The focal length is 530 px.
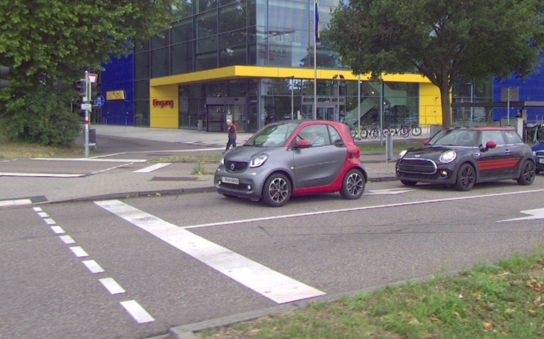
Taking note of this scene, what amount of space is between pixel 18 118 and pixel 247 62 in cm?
1966

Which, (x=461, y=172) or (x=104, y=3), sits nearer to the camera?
(x=461, y=172)

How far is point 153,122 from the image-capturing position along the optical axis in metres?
55.5

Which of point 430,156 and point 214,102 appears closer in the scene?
point 430,156

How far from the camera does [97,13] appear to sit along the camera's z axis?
25333mm

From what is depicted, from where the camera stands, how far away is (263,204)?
9.44 metres

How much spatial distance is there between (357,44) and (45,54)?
1703 centimetres

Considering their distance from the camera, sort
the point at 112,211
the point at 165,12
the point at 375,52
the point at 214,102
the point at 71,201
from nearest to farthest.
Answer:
1. the point at 112,211
2. the point at 71,201
3. the point at 375,52
4. the point at 165,12
5. the point at 214,102

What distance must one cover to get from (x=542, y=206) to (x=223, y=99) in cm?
3581

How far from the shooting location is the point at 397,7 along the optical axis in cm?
2385

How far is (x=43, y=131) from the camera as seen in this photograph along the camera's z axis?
2465 centimetres

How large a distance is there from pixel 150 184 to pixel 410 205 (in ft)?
17.2

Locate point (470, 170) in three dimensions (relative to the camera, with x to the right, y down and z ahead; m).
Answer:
(4.47, -0.02, 12.52)

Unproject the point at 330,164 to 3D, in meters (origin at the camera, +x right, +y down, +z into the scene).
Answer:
(1.10, -0.10, 10.20)

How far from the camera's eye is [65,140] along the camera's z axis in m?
26.3

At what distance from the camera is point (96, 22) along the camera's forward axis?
23156 mm

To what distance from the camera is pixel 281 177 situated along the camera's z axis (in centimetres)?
955

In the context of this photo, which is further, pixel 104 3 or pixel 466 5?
pixel 104 3

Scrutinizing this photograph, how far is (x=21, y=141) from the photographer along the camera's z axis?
2444 centimetres

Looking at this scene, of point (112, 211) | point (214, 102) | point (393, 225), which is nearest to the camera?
point (393, 225)

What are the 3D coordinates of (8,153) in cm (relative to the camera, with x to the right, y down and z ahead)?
(-1117, -62, 2144)

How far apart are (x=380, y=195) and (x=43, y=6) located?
57.7 ft

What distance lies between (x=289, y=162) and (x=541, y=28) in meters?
23.4
